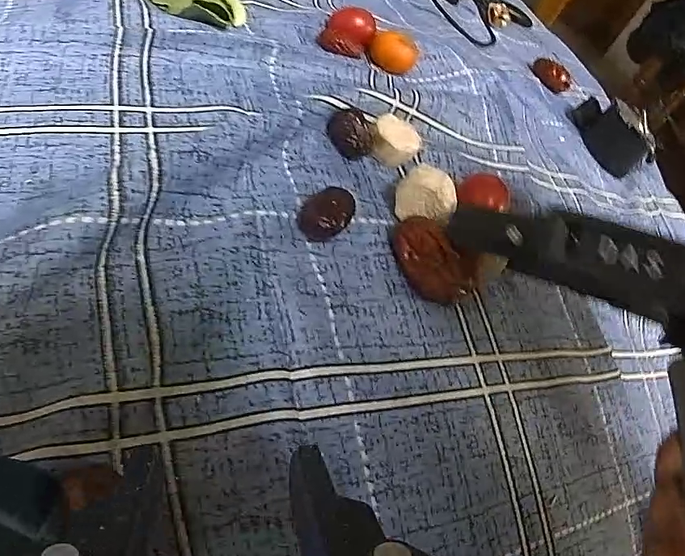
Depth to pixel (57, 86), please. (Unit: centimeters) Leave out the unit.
20.0
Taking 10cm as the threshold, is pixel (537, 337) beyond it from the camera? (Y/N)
Y
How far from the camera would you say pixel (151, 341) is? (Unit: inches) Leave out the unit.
6.1
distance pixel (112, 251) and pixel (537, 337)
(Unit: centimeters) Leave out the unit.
20.6
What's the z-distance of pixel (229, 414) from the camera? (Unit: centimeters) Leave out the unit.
15.5
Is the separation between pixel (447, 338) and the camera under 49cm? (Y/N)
Y
